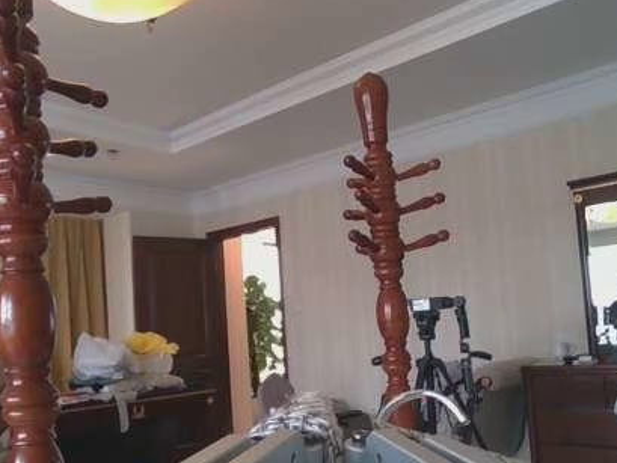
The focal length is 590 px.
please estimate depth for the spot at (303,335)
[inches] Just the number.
189.0
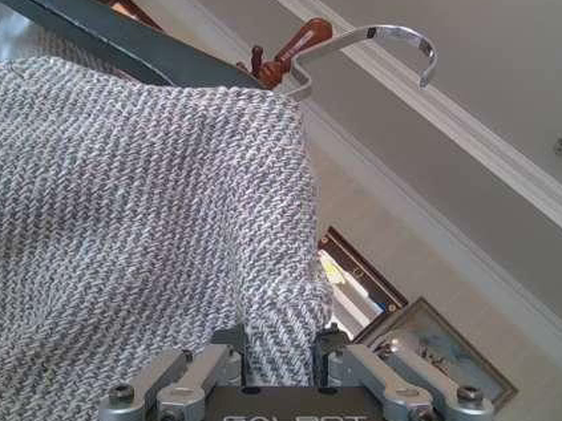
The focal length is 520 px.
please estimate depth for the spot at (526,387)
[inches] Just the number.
129.6
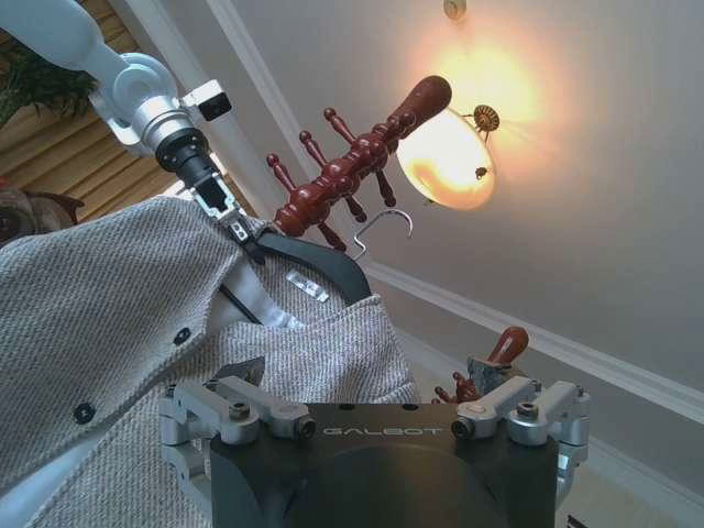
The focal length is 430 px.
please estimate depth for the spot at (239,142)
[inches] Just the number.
175.7
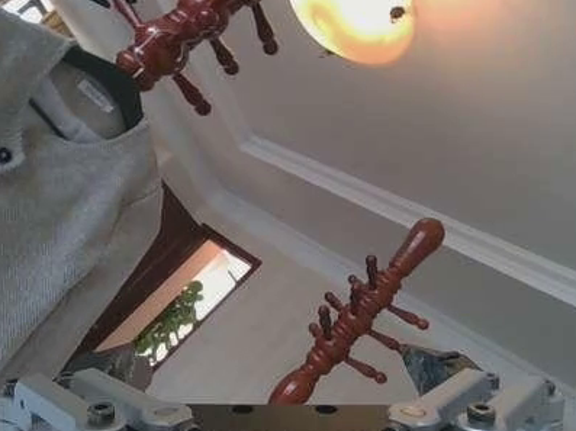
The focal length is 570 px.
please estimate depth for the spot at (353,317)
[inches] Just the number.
57.8
